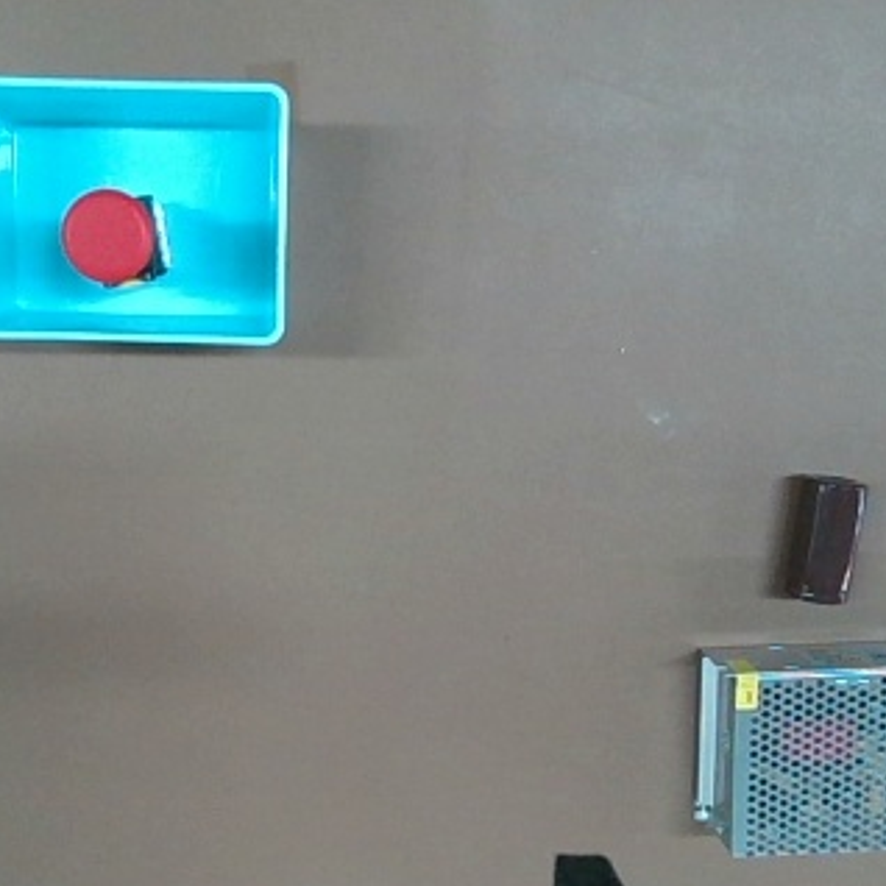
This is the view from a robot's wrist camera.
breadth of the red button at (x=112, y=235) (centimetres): 3.9
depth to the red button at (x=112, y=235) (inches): 17.9
